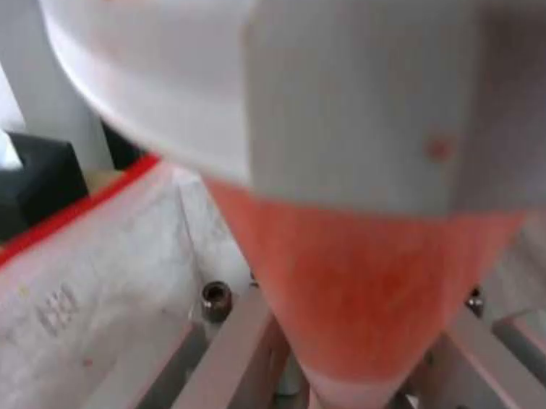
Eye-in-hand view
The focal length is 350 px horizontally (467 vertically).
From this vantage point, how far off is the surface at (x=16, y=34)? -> 64.6 centimetres.
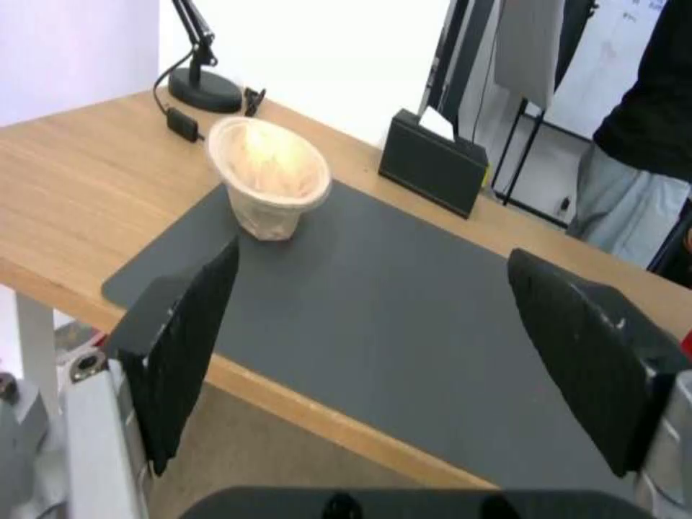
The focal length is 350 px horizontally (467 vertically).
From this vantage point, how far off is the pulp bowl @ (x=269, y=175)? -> 48.6 centimetres.
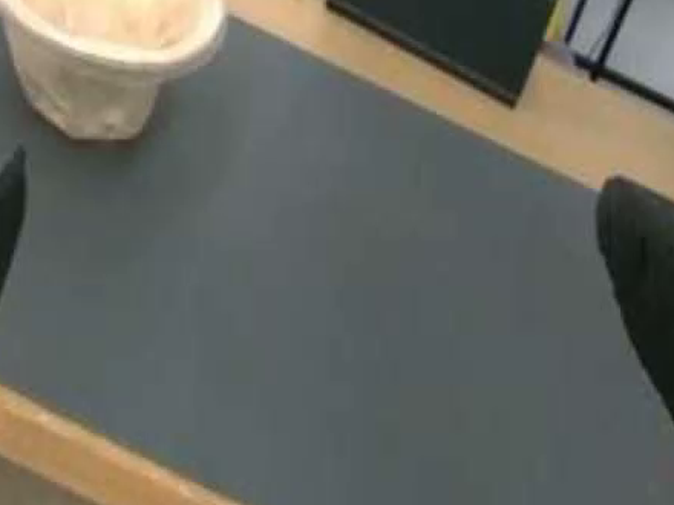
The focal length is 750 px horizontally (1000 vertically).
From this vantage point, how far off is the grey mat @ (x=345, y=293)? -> 41.1 centimetres.
